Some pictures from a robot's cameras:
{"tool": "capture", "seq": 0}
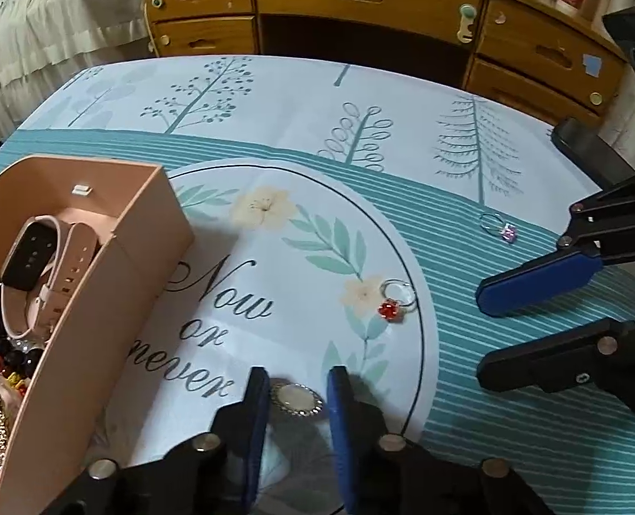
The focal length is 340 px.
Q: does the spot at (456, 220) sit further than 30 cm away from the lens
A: No.
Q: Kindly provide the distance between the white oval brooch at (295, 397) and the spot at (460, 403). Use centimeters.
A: 6.7 cm.
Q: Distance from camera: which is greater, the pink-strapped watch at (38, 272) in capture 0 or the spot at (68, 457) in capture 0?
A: The pink-strapped watch at (38, 272) in capture 0.
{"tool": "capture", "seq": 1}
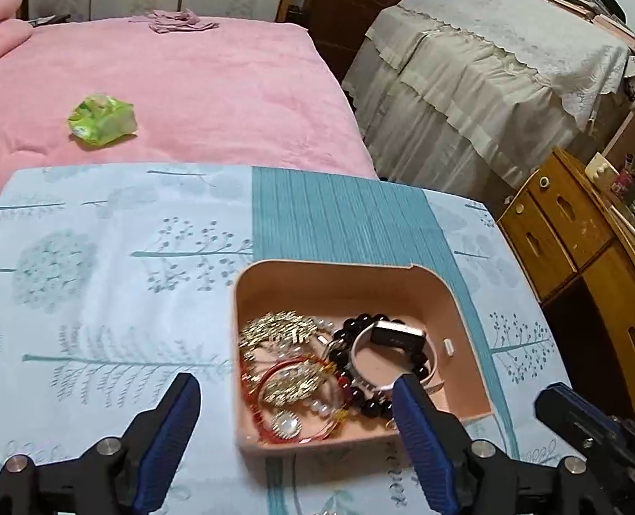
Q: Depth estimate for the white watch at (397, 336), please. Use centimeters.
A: 25.4 cm.
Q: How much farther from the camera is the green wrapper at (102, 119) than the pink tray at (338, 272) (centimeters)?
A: 23.8 cm.
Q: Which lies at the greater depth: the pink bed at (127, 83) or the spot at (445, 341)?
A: The pink bed at (127, 83).
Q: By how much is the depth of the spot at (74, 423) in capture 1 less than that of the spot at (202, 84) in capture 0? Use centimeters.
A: 9.2 cm.
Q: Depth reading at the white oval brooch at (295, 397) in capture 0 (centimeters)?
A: 12.2 cm.
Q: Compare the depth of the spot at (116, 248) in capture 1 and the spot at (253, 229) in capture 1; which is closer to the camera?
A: The spot at (116, 248) in capture 1.
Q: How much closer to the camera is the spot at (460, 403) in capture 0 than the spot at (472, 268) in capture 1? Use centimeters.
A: 25.7 cm.
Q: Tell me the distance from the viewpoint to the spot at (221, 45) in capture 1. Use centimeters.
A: 105.9 cm.
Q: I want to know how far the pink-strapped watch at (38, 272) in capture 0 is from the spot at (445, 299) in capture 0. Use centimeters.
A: 20.8 cm.
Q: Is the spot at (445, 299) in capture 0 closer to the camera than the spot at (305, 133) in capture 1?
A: Yes.
